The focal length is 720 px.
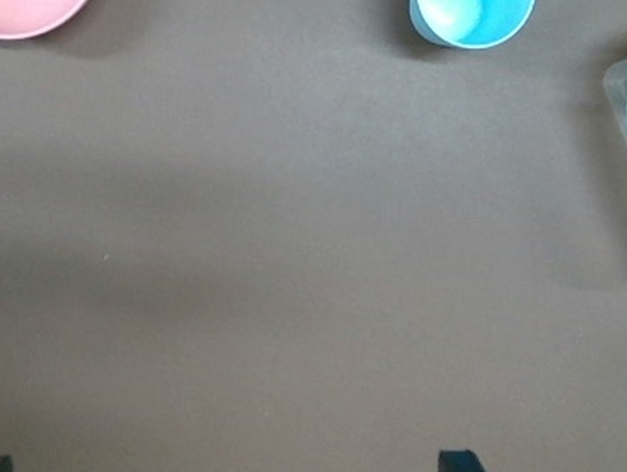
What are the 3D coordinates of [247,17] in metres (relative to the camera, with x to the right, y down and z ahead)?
(-0.049, -0.161, 0.523)

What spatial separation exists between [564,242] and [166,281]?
1.013ft

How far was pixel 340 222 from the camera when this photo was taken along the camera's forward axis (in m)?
0.552

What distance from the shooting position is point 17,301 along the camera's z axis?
0.550 meters

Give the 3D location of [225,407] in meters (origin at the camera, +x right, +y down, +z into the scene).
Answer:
(-0.070, 0.135, 0.573)

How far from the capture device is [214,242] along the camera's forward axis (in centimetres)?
54.9

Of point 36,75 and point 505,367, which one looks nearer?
point 36,75

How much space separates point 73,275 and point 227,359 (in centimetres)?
13.6

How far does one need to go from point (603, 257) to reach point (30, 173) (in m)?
0.445

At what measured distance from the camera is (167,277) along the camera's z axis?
55.3 cm

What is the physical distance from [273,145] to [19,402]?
28.6 cm

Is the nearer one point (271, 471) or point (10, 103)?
point (10, 103)

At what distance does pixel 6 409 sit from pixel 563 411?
44.2 cm

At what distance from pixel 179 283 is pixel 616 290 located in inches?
13.38

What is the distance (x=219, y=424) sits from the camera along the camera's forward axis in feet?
1.886

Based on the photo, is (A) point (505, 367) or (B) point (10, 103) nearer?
(B) point (10, 103)

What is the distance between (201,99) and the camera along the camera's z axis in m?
0.531

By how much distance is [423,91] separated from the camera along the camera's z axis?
0.538m

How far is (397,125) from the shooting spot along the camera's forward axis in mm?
541

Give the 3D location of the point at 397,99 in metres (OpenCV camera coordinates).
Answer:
(0.063, -0.102, 0.538)

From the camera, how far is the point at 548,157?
55.1 cm
